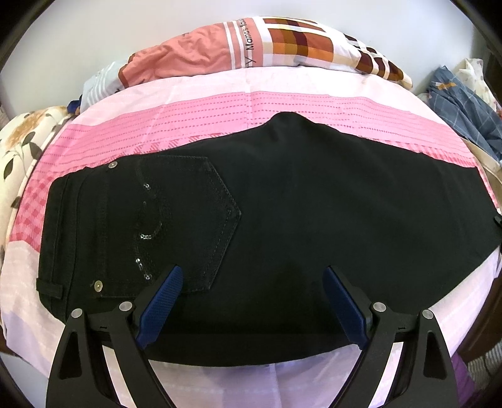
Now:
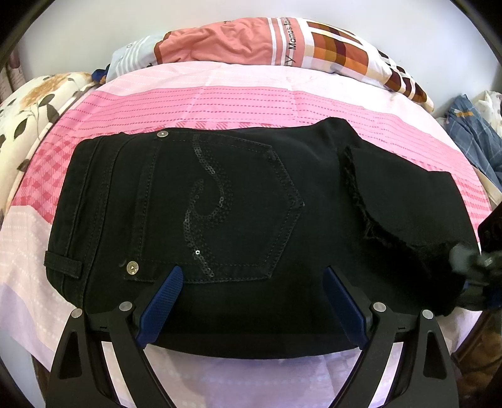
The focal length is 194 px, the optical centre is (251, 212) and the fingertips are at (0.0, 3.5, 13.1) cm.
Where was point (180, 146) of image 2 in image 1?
[126, 174]
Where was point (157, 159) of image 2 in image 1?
[109, 190]
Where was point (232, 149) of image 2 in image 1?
[170, 168]
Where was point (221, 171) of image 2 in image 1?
[160, 191]
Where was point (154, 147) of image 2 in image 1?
[105, 179]
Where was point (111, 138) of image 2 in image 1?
[75, 174]
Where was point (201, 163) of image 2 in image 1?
[143, 187]
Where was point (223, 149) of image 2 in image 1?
[162, 170]
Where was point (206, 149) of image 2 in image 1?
[146, 173]
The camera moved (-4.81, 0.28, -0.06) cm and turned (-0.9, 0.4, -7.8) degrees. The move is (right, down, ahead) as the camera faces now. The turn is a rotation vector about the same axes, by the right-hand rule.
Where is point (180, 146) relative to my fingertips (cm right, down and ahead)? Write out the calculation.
Same point in image 1: (126, 174)
Lens distortion: too large to triangulate
Depth ≈ 14.4 cm
Right of the camera ≈ -5.8 cm
Down from the camera ≈ -5.3 cm
From the fingertips = (right, down, depth) - fingertips = (-5.8, -5.3, 14.4) - (0.0, 3.5, 13.1) = (-5.8, -8.8, 1.3) cm
Would closing now pinch that exact spot? no
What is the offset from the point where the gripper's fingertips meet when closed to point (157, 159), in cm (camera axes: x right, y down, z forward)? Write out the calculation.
Same point in image 1: (109, 190)
Lens distortion: too large to triangulate
Depth ≈ 13.7 cm
Right of the camera ≈ -7.5 cm
Down from the camera ≈ -4.2 cm
From the fingertips = (right, down, depth) - fingertips = (-7.5, -4.2, 13.7) - (0.0, 3.5, 13.1) = (-7.5, -7.7, 0.6) cm
Would closing now pinch that exact spot? no
